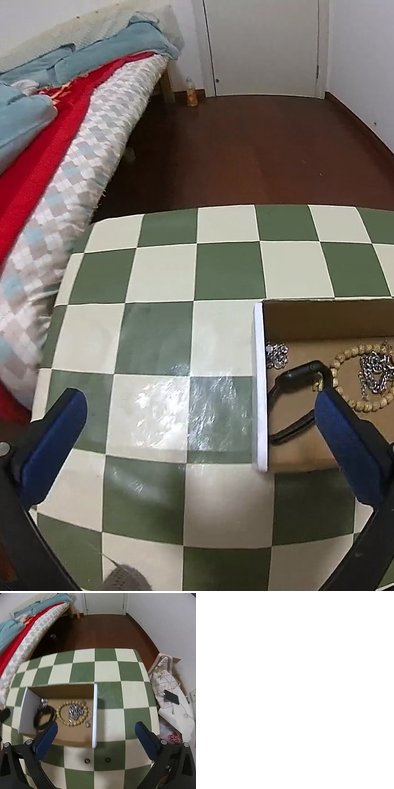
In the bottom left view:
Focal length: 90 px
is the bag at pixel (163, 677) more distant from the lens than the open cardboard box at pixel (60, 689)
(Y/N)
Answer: Y
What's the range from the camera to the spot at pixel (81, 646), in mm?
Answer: 985mm
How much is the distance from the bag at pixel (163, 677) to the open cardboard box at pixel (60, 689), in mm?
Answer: 641mm
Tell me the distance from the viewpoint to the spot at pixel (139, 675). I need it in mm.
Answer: 264mm
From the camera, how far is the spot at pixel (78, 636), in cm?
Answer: 109.8cm
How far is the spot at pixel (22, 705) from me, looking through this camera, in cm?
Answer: 16.0cm
